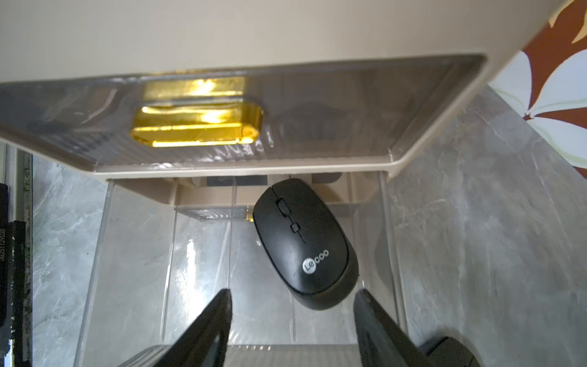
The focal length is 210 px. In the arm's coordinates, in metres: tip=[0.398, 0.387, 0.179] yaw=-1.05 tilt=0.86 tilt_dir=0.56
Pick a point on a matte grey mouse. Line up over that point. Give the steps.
Matte grey mouse: at (308, 247)
Spot straight below the gripper: (296, 291)
Offset right in the image ≈ 0.009 m
Offset up in the image ≈ 0.027 m
Image right, in the arm's axes = (cos(yaw), sin(yaw)) = (cos(-1.05), sin(-1.05)) = (0.498, -0.867)
Image up, in the arm's axes = (-sin(yaw), cos(yaw)) = (0.867, 0.498)
Move = offset right × image right + offset up × image up = 0.009 × (0.498, -0.867) + 0.027 × (0.867, 0.498) = (0.028, 0.006) m
Target = tip + move = (0.398, 0.387) + (0.028, 0.006) = (0.426, 0.393) m
Distance to move = √(0.028² + 0.006²) = 0.029 m
Lined up to begin with (within 0.02 m)? 0.029 ≥ 0.02, so no
